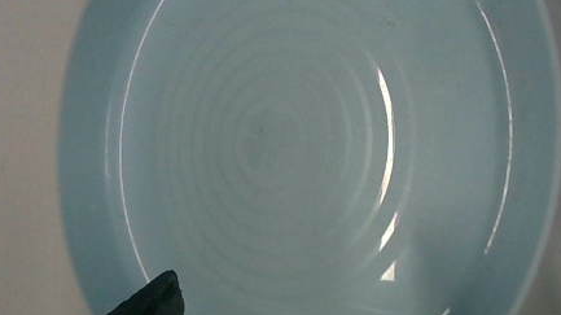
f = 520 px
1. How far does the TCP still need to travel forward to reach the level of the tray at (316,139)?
2.9 inches
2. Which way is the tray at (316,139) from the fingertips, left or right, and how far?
0.8 inches left
